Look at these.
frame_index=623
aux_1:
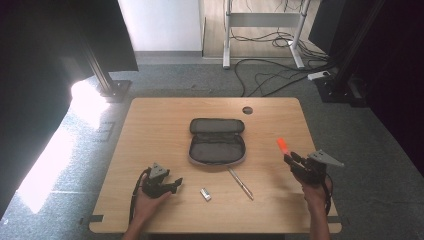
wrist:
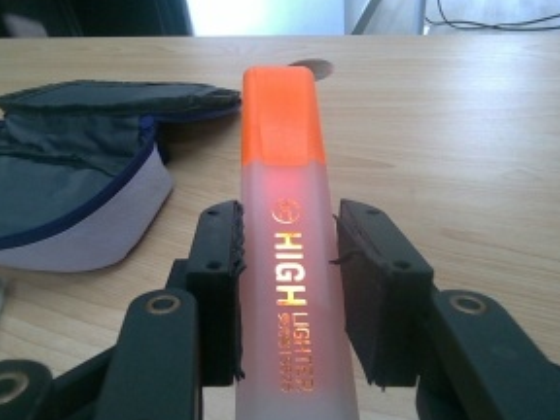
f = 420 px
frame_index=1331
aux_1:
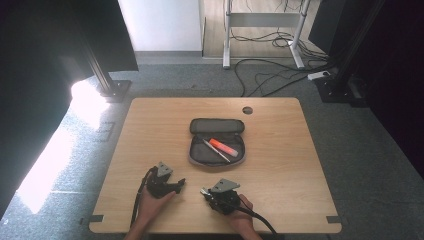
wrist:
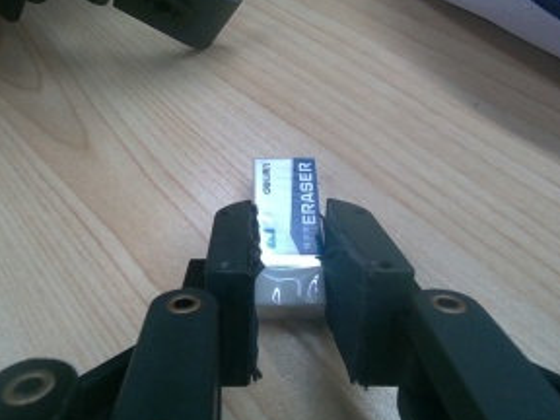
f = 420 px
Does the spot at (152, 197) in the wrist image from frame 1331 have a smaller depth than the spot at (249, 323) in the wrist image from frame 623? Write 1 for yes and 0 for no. 0
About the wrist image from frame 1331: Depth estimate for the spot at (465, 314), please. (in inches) 2.6 inches
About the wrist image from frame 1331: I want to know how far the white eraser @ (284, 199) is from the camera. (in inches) 3.7 inches
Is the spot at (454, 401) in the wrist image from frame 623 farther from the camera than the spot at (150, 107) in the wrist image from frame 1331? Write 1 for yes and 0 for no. 0
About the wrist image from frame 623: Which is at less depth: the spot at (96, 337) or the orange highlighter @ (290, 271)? the orange highlighter @ (290, 271)
